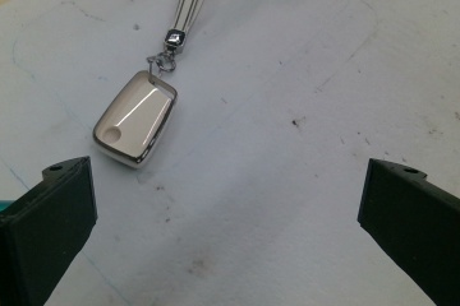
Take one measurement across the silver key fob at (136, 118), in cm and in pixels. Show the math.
True size ≈ 4.1 cm
Opposite edges: (111, 103), (161, 133)
Size in pixels = √((161 − 111)² + (133 − 103)²) = 58 px
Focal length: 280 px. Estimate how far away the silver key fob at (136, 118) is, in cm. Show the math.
Depth = focal length × true size ÷ size in pixels = 280 × 4.1 ÷ 58 = 19.8 cm
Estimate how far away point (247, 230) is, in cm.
18.3
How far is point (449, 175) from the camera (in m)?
0.211
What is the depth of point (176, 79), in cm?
22.2
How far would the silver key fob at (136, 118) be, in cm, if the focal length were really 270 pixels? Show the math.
Depth = focal length × true size ÷ size in pixels = 270 × 4.1 ÷ 58 = 19.1 cm
